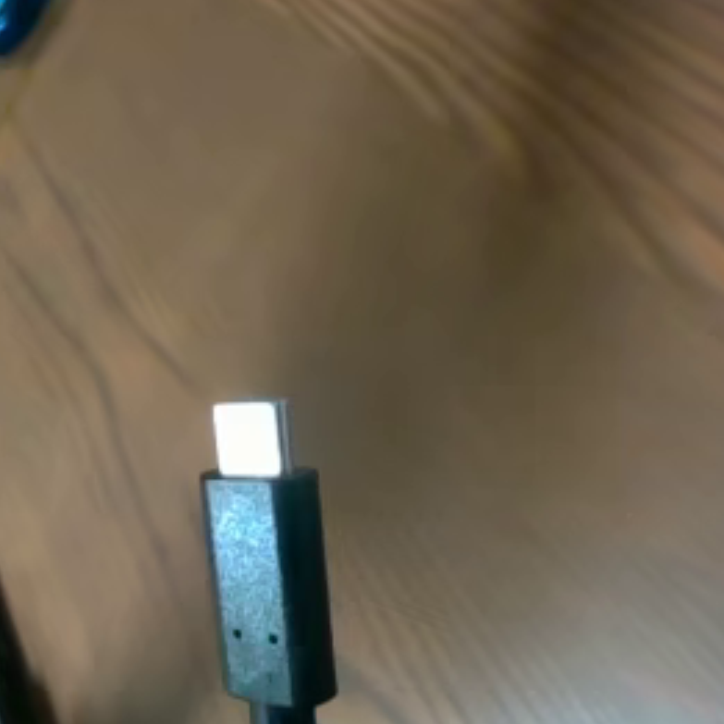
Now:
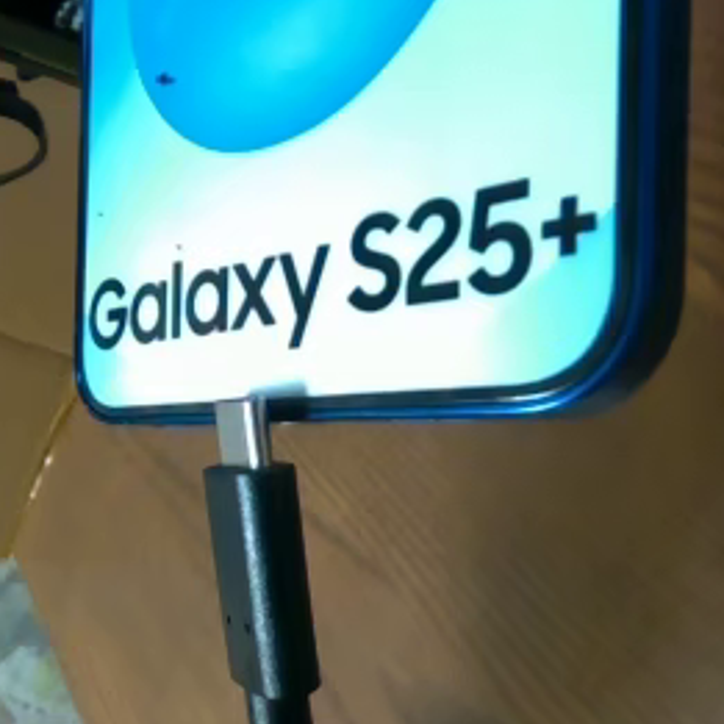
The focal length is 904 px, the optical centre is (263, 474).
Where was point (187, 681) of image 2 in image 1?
[16, 482]
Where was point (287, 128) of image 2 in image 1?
out of view
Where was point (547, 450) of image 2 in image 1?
[353, 288]
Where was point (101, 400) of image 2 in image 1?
moved
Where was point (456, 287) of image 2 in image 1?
moved
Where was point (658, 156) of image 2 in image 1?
moved
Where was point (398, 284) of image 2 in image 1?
out of view
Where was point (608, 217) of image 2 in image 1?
out of view
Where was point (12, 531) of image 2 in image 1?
out of view
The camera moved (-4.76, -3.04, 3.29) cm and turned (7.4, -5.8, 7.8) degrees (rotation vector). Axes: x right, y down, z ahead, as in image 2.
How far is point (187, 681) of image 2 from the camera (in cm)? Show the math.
Same point in image 1: (16, 482)
Lens distortion: small
With the camera's turn undone = (16, 482) rotated by (-7.4, 5.8, -7.8) degrees = (121, 625)
Shift in x = 121 - 187 = -66 px
Pixels from centre = 121 - 263 = -142 px
Depth = (focal length × move right - pixels from centre × move ahead) / shift = (904 × (-4.76) - (-142) × 3.29) / (-66) = (-4303.04 - (-467.18)) / (-66) = -3835.86 / (-66) = 58.1 cm
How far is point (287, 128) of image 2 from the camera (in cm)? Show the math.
Same point in image 1: out of view, so can't triangulate
Depth ≈ 8.9 cm
